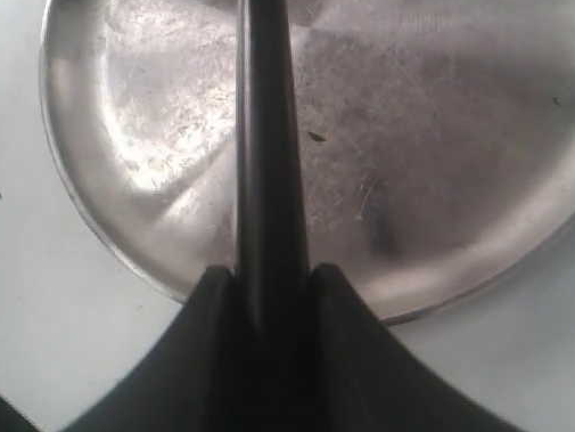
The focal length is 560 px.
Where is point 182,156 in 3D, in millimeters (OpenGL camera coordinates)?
(-48, 27, -254)

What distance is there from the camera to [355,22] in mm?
249

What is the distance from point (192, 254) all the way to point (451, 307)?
0.106 m

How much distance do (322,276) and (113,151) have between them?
0.178 m

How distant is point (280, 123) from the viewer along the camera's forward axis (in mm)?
123

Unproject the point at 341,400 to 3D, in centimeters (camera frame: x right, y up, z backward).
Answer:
(0.8, -2.8, -8.7)

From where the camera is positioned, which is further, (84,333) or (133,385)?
(84,333)

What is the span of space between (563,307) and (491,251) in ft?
0.103

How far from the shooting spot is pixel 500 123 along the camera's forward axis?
22.3 cm

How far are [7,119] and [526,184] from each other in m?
0.268

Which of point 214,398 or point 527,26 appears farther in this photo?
point 527,26

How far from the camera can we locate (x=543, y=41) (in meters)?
0.227

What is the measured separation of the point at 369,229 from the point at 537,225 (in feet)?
0.196

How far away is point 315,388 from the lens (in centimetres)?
10.2

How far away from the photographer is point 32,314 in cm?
27.1

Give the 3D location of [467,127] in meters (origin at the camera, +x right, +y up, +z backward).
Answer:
(0.071, 0.035, -0.226)

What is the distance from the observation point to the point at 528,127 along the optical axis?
0.221 meters

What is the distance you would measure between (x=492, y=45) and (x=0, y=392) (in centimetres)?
26.9

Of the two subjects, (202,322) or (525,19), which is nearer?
(202,322)

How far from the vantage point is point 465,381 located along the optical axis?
21.2cm

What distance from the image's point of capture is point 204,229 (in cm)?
24.2
